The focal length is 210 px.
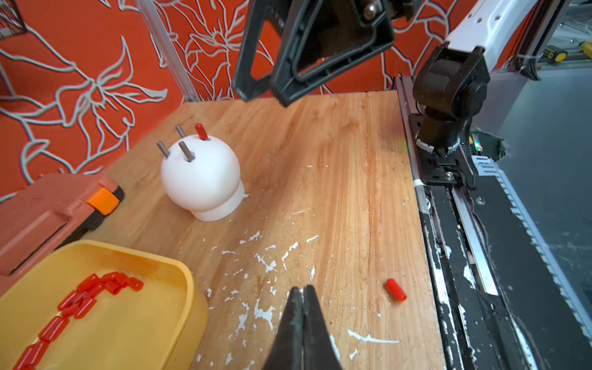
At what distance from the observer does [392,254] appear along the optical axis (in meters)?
0.27

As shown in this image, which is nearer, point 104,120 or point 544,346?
point 544,346

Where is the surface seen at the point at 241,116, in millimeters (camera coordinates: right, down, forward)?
(-173, -175, 614)

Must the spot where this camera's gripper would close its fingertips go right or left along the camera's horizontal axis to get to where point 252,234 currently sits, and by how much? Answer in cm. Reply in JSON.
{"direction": "left", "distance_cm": 7.4}

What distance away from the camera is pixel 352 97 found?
1.896ft

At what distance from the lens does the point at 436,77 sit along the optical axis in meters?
0.30

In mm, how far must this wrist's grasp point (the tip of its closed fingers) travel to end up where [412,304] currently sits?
201

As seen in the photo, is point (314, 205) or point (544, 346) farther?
point (314, 205)

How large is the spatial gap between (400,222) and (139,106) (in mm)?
790

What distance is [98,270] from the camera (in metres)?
0.31

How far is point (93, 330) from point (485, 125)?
708mm

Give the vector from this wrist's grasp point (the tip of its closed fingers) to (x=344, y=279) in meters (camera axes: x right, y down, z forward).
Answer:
(0.056, 0.067, 0.164)

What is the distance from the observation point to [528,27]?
1.562 ft

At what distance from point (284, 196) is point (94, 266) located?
0.30 metres

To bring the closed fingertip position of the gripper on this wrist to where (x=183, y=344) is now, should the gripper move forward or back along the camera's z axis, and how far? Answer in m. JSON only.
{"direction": "forward", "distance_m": 0.103}

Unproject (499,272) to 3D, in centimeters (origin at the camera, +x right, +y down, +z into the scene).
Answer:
(22.8, 10.1, 23.7)

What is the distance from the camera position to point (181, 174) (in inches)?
11.66

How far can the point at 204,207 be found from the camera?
32.5cm

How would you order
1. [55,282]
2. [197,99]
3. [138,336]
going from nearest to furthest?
[138,336], [55,282], [197,99]

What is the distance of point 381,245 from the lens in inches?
11.06

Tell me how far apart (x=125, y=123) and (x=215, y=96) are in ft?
1.03

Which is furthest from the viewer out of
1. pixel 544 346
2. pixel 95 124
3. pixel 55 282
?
pixel 95 124

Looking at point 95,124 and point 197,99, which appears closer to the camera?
point 95,124

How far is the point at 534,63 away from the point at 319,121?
1.732 feet

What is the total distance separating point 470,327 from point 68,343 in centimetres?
46.7

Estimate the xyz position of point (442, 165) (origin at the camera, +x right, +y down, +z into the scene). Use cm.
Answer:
(24.0, -2.2, 34.8)

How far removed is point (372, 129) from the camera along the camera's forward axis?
46.3cm
